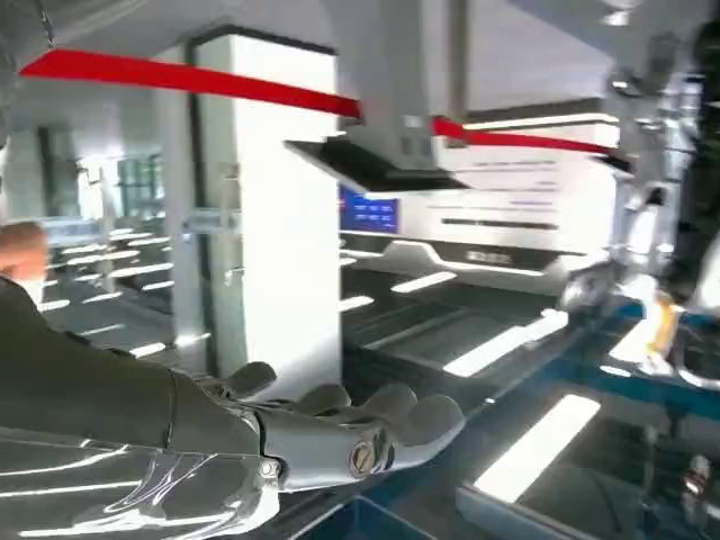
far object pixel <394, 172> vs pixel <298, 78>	Pixel <298, 78>
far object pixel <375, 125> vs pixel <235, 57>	Pixel <235, 57>
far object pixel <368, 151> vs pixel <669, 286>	Pixel <669, 286>
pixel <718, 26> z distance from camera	1.5 m
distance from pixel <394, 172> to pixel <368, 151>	0.1 m
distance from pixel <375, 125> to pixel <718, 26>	1.1 m
